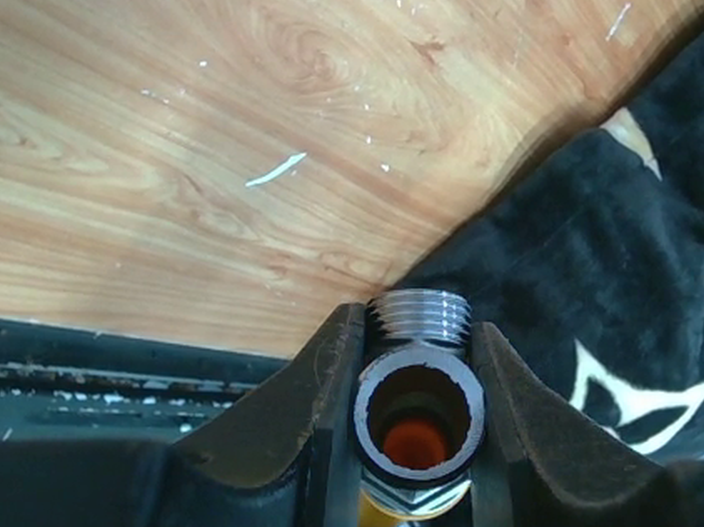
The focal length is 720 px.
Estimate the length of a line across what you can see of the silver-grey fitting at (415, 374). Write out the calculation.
Real size ≈ 4.2 cm
Opposite edges: (410, 291), (425, 517)
Size in the image = √((425 − 410)² + (517 − 291)²) = 226 px
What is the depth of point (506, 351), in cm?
12.1
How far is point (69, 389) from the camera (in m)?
0.359
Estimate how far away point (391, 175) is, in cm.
41.3
